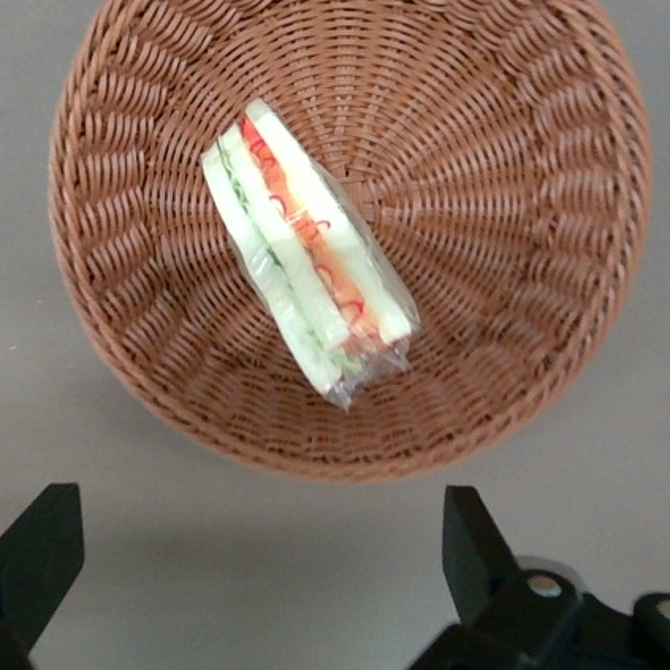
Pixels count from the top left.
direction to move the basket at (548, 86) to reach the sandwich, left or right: left
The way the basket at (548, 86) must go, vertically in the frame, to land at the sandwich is down.
